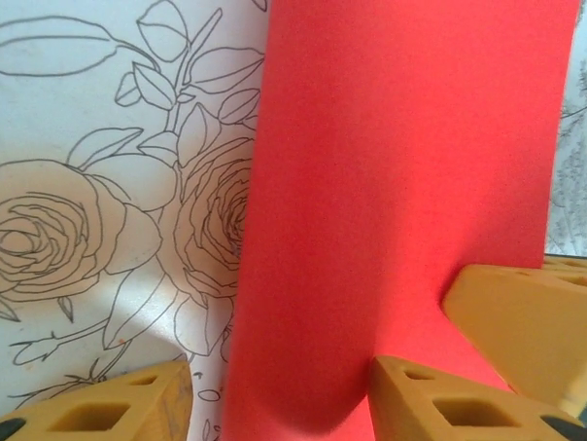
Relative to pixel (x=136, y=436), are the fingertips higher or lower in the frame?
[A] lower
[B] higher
[B]
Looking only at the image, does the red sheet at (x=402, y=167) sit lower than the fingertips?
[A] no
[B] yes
[A]
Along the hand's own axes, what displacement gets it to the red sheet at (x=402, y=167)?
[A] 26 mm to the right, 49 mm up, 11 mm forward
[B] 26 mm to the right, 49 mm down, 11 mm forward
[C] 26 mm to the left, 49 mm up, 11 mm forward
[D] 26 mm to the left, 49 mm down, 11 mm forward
[A]
